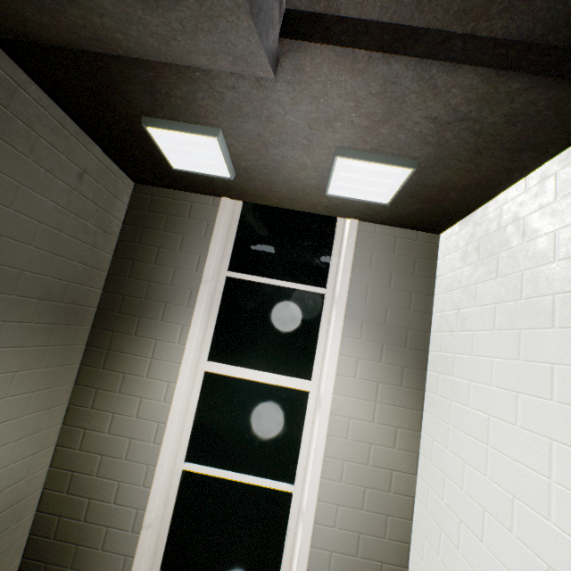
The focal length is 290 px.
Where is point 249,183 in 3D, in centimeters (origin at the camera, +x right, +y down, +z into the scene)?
(-31, -86, 241)

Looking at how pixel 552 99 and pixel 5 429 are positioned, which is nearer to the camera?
pixel 552 99

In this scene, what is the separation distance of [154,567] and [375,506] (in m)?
1.90

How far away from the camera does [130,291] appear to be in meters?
2.63

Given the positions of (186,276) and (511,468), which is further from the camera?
(186,276)

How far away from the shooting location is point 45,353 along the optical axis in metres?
2.14

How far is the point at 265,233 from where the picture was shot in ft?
9.57

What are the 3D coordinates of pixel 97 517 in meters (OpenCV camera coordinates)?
(-1.52, 1.88, 2.30)

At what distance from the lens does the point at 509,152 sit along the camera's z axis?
1.56 meters

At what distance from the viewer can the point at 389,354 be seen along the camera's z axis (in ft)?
8.24

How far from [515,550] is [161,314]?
8.94 feet

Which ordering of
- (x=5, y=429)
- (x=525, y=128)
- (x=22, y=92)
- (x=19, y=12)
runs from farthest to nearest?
(x=5, y=429) > (x=22, y=92) > (x=525, y=128) > (x=19, y=12)

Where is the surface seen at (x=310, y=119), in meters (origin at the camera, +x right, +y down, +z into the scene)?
(0.14, -0.93, 1.60)

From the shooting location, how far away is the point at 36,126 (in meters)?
1.76

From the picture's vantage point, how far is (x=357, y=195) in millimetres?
2199

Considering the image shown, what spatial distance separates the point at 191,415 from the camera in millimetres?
2588

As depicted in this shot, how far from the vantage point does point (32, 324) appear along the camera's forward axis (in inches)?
78.2

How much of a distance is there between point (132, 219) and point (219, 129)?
4.80 feet

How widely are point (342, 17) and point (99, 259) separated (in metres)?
2.47

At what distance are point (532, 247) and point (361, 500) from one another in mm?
2214

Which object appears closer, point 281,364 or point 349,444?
point 349,444

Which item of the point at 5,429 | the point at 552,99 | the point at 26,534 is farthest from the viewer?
the point at 26,534

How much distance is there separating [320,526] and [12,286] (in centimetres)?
281
